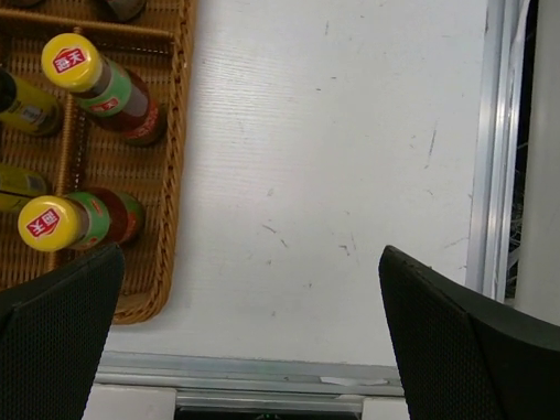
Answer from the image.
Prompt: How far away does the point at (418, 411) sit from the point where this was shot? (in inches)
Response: about 4.5 in

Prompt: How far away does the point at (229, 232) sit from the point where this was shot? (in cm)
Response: about 46.0 cm

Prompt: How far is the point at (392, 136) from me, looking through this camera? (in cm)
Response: about 48.4 cm

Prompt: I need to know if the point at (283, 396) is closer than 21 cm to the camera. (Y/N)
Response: N

